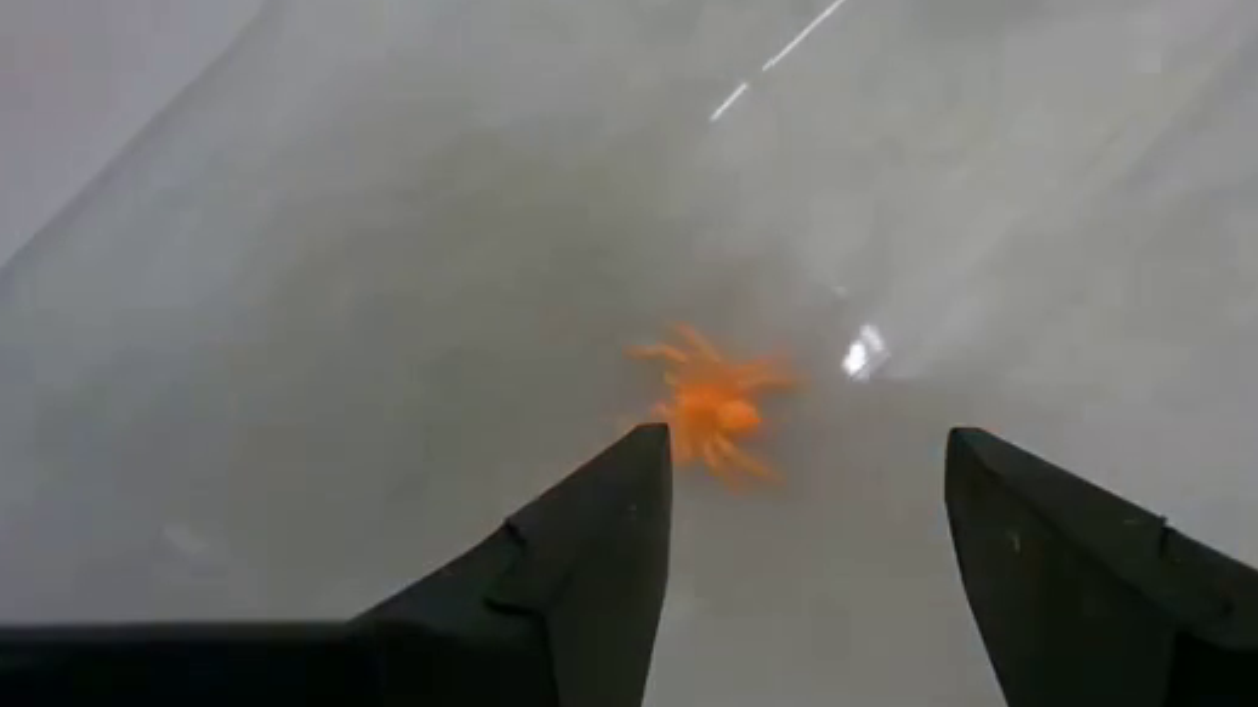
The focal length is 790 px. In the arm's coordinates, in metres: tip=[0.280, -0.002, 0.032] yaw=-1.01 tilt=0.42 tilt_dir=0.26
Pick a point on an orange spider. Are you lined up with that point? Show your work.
Orange spider: at (715, 402)
Where the gripper would land: (768, 434)
Gap right in the picture ≈ -0.010 m
Gap up in the picture ≈ 0.006 m
Picture right, in the arm's axes = (cos(yaw), sin(yaw)) = (cos(-1.01), sin(-1.01)) = (0.532, -0.847)
Picture up, in the arm's axes = (-sin(yaw), cos(yaw)) = (0.847, 0.532)
Move = gap right × picture right + gap up × picture up = -0.010 × (0.532, -0.847) + 0.006 × (0.847, 0.532) = (0.000, 0.012) m
Goal = tip + move = (0.280, -0.002) + (0.000, 0.012) = (0.280, 0.010) m
Distance to move = √(0.000² + 0.012²) = 0.012 m
Lined up (within 0.02 m)? 0.012 < 0.02, so yes
